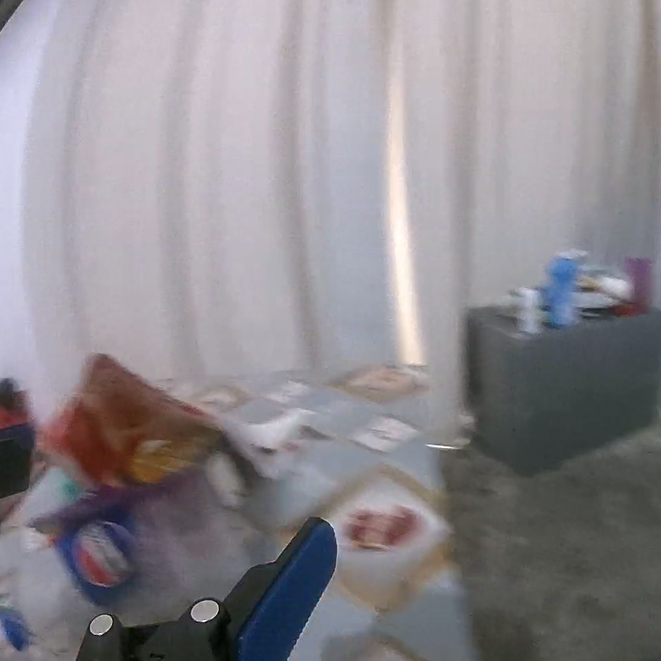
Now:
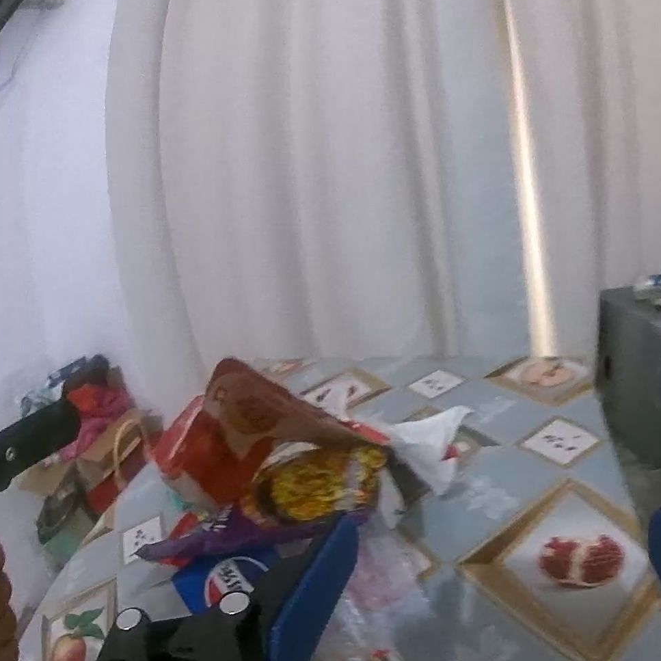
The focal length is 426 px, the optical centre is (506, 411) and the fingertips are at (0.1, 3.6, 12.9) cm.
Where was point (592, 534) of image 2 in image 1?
[395, 507]
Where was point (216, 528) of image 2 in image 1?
[83, 496]
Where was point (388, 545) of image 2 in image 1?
[223, 517]
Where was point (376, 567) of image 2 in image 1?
[214, 538]
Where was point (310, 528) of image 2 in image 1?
[153, 488]
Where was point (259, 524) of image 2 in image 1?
[113, 488]
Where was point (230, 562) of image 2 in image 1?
[93, 527]
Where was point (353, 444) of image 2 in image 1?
[194, 429]
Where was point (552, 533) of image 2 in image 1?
[360, 506]
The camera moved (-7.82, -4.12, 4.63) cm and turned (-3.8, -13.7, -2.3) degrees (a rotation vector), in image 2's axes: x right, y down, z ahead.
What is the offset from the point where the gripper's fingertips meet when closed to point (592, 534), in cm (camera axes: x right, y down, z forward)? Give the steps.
Match in image 1: (395, 507)
Lens distortion: too large to triangulate
Depth by eye ≈ 31.9 cm
Right of the camera ≈ 6.7 cm
Down from the camera ≈ 9.6 cm
Offset = (right, down, depth) - fingertips = (6.7, 9.6, 31.9) - (0.1, 3.6, 12.9) = (6.6, 6.0, 19.0) cm
If I closed now, would that point be between the fingertips? no
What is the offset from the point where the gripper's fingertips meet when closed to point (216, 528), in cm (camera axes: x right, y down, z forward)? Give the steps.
Match in image 1: (83, 496)
Lens distortion: significant, but it mostly cancels in the depth
Without the rotation = (83, 496) rotated by (3.8, 13.7, 2.3) degrees = (250, 443)
Disparity in y = 443 - 528 = -85 px
Pixels from centre = 443 - 411 = 32 px
Depth = (focal length * move down - pixels from centre * move ahead) / disparity = (426 * (-4.12) - 32 * 4.63) / (-85) = (-1755.12 - 148.16) / (-85) = -1903.28 / (-85) = 22.4 cm
Right of the camera ≈ -19.1 cm
Down from the camera ≈ 7.7 cm
Offset = (right, down, depth) - fingertips = (-19.1, 7.7, 22.4) - (0.1, 3.6, 12.9) = (-19.2, 4.1, 9.5) cm
If I closed now, would that point be between the fingertips? no
